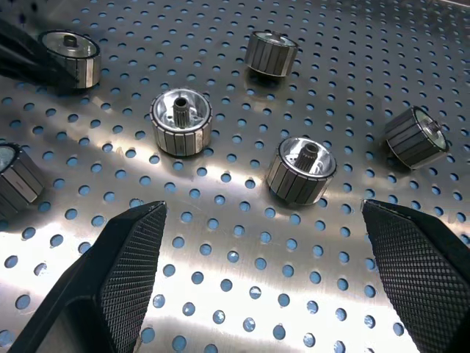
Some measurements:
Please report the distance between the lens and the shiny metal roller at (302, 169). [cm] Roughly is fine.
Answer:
Approximately 16cm.
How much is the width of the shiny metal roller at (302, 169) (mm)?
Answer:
Approximately 33mm.
